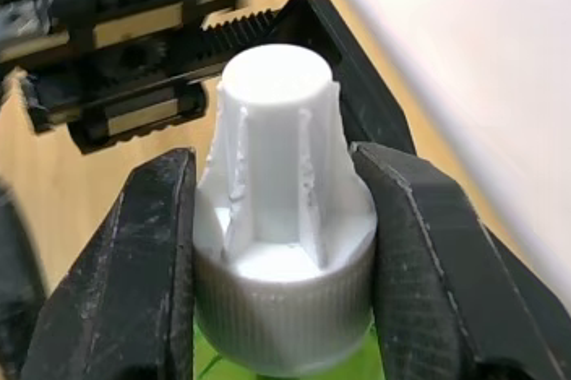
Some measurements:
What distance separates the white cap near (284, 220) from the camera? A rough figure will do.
3 in
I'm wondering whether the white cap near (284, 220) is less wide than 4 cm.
yes
